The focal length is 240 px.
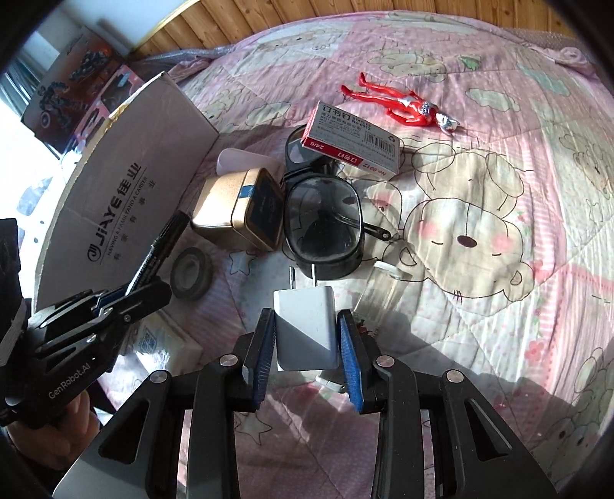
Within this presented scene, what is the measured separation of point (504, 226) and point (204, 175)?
0.293 m

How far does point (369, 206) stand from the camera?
0.527 ft

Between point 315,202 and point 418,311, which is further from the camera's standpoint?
point 315,202

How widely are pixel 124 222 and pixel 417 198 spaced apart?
26.4cm

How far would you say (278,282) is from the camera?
165mm

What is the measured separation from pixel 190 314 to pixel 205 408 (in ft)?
0.483

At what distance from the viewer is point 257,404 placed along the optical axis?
6.8 centimetres

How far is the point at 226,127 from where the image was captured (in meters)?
0.271

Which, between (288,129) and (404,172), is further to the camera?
(288,129)

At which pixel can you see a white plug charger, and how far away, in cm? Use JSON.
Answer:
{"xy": [307, 326], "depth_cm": 11.0}

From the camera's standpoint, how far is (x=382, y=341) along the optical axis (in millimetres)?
128

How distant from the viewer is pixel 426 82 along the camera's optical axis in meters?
0.185

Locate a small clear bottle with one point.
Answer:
[380,284]

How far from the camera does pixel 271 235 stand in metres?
0.165

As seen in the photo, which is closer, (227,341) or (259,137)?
(227,341)

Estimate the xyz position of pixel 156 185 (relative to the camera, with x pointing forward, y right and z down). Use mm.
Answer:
(212, -159, -74)

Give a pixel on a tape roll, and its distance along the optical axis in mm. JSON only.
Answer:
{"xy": [192, 273], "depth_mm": 196}

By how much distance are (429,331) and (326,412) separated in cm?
7.9

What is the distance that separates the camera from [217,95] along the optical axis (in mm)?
338

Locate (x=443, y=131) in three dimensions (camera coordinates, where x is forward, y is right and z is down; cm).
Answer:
(15.9, 12.1, -10.6)
